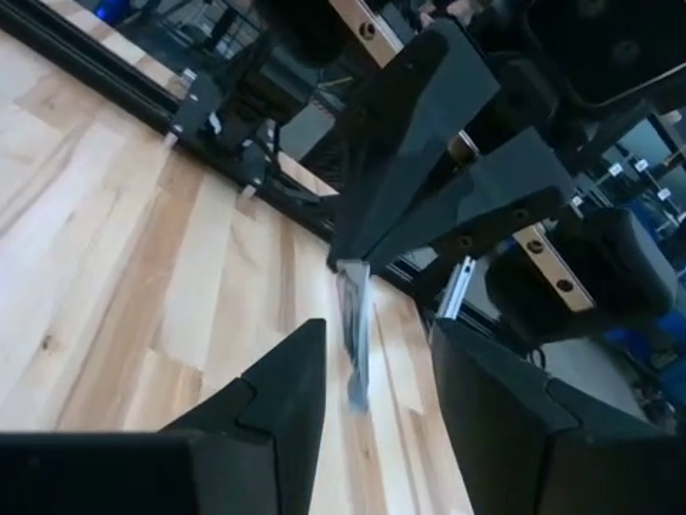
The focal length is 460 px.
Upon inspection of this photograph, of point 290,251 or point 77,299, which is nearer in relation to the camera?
point 77,299

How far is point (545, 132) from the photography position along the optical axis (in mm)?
165

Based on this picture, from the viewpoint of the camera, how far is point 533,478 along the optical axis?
0.063m

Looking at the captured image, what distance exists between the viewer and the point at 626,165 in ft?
14.965

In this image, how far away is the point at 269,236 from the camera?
0.541 metres

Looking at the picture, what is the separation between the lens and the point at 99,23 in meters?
0.597

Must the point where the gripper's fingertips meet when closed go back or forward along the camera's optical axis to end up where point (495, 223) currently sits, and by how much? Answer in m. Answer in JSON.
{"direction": "forward", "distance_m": 0.054}

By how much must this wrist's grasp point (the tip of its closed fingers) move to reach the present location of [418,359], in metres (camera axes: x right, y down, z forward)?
(0.086, 0.110, 0.478)

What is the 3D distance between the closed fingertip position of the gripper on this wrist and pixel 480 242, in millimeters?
80

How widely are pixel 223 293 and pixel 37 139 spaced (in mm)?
201

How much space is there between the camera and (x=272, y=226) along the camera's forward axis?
1.845ft

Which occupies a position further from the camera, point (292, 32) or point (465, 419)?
point (292, 32)

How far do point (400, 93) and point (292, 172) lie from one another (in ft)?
1.837

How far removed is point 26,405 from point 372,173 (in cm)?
22.9

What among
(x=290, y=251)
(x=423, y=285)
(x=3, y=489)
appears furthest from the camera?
(x=423, y=285)

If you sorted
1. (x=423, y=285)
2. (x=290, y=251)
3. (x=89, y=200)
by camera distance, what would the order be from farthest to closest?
(x=423, y=285) > (x=290, y=251) > (x=89, y=200)

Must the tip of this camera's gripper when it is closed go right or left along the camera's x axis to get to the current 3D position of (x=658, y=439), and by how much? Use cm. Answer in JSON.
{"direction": "right", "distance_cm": 1.9}

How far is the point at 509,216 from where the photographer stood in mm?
159

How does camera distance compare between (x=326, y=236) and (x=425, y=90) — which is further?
(x=326, y=236)

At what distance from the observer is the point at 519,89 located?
6.27 inches

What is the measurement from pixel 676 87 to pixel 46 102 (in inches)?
18.86

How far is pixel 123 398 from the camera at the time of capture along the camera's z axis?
0.926 feet

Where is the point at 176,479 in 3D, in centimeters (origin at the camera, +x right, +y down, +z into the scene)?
(-1.3, 1.7, 3.5)

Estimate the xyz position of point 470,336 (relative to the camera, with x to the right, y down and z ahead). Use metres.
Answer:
(0.026, 0.016, 0.094)

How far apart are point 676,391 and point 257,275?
545.0 cm

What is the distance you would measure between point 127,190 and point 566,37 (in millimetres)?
378

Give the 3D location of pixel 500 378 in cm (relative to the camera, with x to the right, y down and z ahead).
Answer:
(2.5, 1.9, 7.4)
